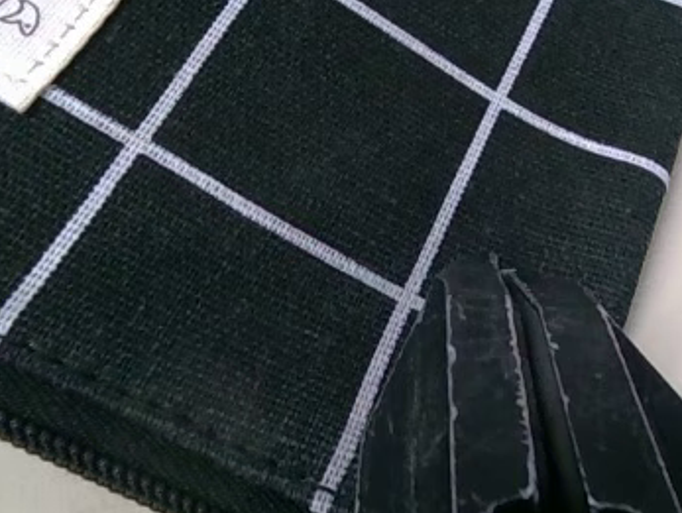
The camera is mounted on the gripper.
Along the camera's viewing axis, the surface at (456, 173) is 11 cm out.
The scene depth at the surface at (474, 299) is 8 cm.
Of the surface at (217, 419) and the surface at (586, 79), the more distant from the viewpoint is the surface at (586, 79).
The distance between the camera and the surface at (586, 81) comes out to 12 cm.
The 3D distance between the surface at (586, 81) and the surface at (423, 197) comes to 4 cm.
